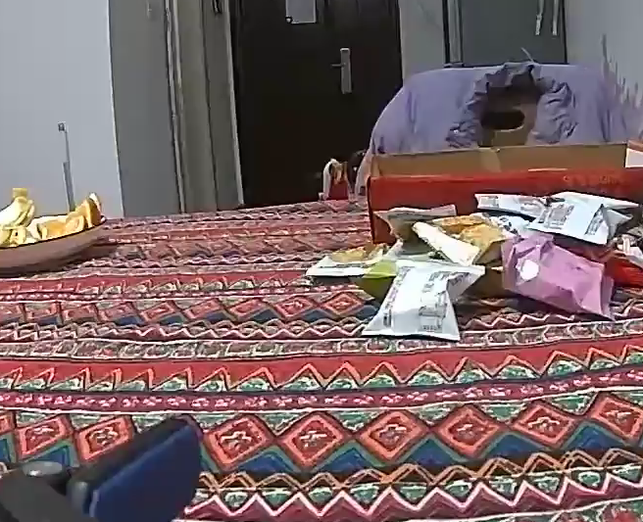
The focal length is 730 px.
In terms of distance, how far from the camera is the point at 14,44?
289.5 centimetres

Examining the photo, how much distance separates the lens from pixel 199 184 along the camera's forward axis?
14.083 feet

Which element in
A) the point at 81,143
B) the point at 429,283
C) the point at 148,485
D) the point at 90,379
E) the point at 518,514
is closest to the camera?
the point at 148,485

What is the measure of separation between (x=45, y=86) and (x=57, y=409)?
113.26 inches

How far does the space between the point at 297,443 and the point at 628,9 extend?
7.791ft

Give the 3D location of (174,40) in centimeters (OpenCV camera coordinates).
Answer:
(-83.0, -119.6, 385.7)

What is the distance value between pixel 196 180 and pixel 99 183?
1.245 meters

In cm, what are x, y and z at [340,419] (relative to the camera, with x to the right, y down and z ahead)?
(0.8, 7.5, 34.2)

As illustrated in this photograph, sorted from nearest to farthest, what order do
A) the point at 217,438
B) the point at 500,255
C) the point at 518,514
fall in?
1. the point at 518,514
2. the point at 217,438
3. the point at 500,255

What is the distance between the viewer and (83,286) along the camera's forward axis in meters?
0.638

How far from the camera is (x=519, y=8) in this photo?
311.5 centimetres

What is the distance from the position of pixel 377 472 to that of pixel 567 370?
138 millimetres

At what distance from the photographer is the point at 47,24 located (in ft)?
9.402

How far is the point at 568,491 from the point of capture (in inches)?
10.25

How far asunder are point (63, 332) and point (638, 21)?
2.188 m

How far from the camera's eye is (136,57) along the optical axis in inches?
126.10

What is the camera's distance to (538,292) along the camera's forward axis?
0.460 meters

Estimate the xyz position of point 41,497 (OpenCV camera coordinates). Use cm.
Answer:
(-3.8, 3.1, 8.9)

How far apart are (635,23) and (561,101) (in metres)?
0.995

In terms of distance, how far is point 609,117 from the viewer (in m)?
1.450

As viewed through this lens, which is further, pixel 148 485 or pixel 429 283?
pixel 429 283

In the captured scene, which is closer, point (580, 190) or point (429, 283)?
point (429, 283)
